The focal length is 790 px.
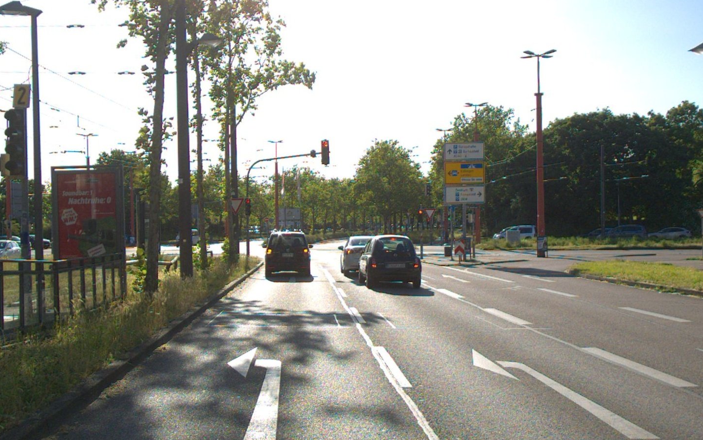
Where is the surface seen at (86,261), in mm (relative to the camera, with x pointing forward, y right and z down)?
(12906, -4381, 651)

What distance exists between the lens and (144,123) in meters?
14.5

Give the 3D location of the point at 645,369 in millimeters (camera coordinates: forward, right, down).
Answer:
(9510, 3510, 1699)

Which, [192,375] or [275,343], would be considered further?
[275,343]

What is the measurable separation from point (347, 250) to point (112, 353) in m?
21.3

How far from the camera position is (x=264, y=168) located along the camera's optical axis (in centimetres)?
4688

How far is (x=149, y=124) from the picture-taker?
48.5 ft

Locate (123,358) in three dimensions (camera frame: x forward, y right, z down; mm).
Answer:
(9018, -2634, 1521)

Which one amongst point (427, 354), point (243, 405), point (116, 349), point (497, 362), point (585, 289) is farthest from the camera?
point (585, 289)

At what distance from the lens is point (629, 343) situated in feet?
38.6

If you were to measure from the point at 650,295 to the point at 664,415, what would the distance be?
14.5 m

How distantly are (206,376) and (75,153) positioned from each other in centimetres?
3041

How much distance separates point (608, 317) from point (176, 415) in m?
10.7

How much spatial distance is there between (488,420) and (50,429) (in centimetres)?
358

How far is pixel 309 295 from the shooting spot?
2050 cm

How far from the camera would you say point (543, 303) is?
1860 cm

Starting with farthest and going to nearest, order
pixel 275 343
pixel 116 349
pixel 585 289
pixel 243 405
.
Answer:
pixel 585 289, pixel 275 343, pixel 116 349, pixel 243 405

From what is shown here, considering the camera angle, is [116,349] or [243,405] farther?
[116,349]

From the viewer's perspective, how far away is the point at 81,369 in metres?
7.77

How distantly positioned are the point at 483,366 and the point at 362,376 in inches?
66.2

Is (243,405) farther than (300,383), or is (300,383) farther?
(300,383)

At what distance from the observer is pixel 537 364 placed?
32.3 feet

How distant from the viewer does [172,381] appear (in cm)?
836
